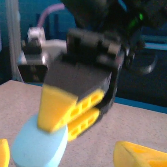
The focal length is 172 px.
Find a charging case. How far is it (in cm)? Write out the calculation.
Position in the image: (38, 150)
Opposite edges: (15, 138), (61, 157)
Size in the image = sqrt((61 - 15)^2 + (157 - 138)^2) = 50 px
Physical size: about 4.1 cm
Depth = focal length * physical size / size in the image = 172 * 4.1 / 50 = 14.1 cm
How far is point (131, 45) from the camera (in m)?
0.214
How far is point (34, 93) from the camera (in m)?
0.697
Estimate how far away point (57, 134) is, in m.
0.141
